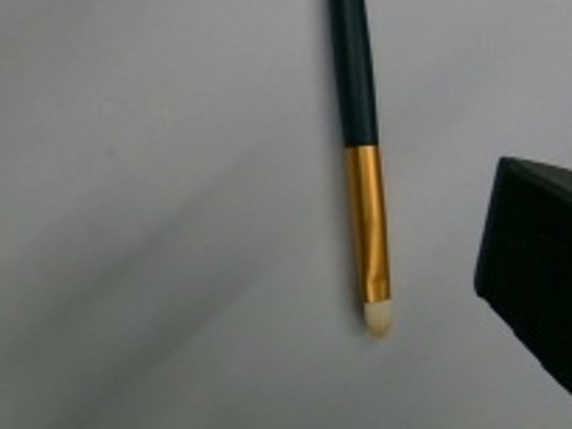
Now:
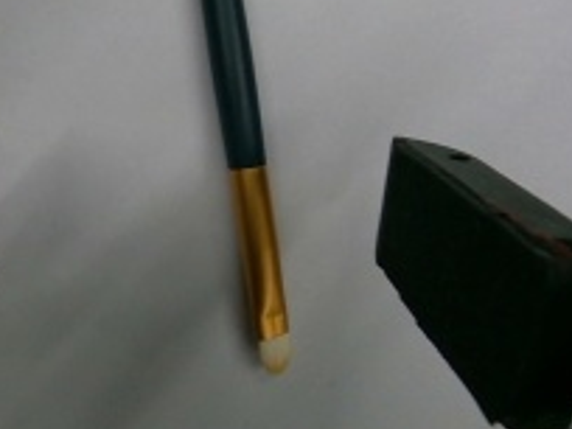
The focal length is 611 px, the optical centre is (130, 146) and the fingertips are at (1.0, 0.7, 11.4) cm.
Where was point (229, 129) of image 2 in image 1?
[347, 110]
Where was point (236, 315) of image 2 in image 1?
[344, 276]
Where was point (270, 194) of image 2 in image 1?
[381, 171]
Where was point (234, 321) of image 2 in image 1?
[341, 283]
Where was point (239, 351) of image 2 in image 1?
[345, 313]
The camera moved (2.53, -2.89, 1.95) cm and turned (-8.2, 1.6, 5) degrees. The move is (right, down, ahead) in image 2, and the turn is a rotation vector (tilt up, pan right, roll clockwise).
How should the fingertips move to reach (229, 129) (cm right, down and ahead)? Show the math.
Same point in image 1: (347, 110)
Lens distortion: small
Corrected for the turn = (347, 110) rotated by (8.2, -1.6, -5) degrees = (324, 3)
Disparity in y = 3 − 129 = -126 px
Pixels from centre = 3 − 146 = -143 px
Depth = (focal length × move down − pixels from centre × move ahead) ÷ disparity = (611 × (-2.89) − (-143) × 1.95) ÷ (-126) = (-1765.79 − (-278.85)) ÷ (-126) = -1486.94 ÷ (-126) = 11.8 cm
Right of the camera = (x − centre x) × depth ÷ focal length = (229 − 130) × 11.8 ÷ 611 = 1.9 cm
Down from the camera = (y − centre y) × depth ÷ focal length = (129 − 146) × 11.8 ÷ 611 = -0.3 cm
Offset = (right, down, depth) − fingertips = (1.9, -0.3, 11.8) − (1.0, 0.7, 11.4) = (0.9, -1.0, 0.4) cm
Between the fingers? maybe
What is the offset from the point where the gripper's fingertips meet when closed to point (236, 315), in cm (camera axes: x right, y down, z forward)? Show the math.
Same point in image 1: (344, 276)
Lens distortion: small
Corrected for the turn = (344, 276) rotated by (8.2, -1.6, -5) degrees = (328, 168)
Disparity in y = 168 − 315 = -147 px
Pixels from centre = 168 − 146 = 22 px
Depth = (focal length × move down − pixels from centre × move ahead) ÷ disparity = (611 × (-2.89) − 22 × 1.95) ÷ (-147) = (-1765.79 − 42.9) ÷ (-147) = -1808.69 ÷ (-147) = 12.3 cm
Right of the camera = (x − centre x) × depth ÷ focal length = (236 − 130) × 12.3 ÷ 611 = 2.1 cm
Down from the camera = (y − centre y) × depth ÷ focal length = (315 − 146) × 12.3 ÷ 611 = 3.4 cm
Offset = (right, down, depth) − fingertips = (2.1, 3.4, 12.3) − (1.0, 0.7, 11.4) = (1.1, 2.7, 0.9) cm
Between the fingers? no
